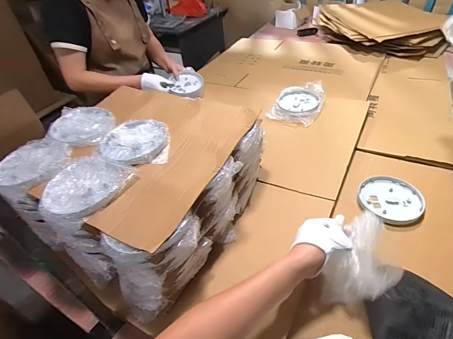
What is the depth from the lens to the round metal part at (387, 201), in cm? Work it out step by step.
Edges: (361, 183), (422, 216)
Actual size parallel to the image plane: about 16.7 cm
Size in pixels = sqrt((422 - 361)^2 + (216 - 183)^2) = 69 px
Focal length: about 280 px
Distance = focal length * actual size / size in pixels = 280 * 16.7 / 69 = 67.8 cm
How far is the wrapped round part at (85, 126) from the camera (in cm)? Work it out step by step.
Edges: (49, 126), (114, 126)
Actual size parallel to the image plane: about 15.1 cm
Size in pixels = 114 - 49 = 65 px
Distance = focal length * actual size / size in pixels = 280 * 15.1 / 65 = 65.0 cm
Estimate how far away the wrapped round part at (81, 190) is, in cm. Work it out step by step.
Edges: (39, 208), (135, 169)
Actual size parallel to the image plane: about 18.8 cm
Size in pixels = sqrt((135 - 39)^2 + (208 - 169)^2) = 104 px
Distance = focal length * actual size / size in pixels = 280 * 18.8 / 104 = 50.6 cm
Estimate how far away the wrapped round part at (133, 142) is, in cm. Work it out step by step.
Edges: (98, 146), (168, 139)
Actual size parallel to the image plane: about 14.8 cm
Size in pixels = sqrt((168 - 98)^2 + (146 - 139)^2) = 70 px
Distance = focal length * actual size / size in pixels = 280 * 14.8 / 70 = 59.2 cm
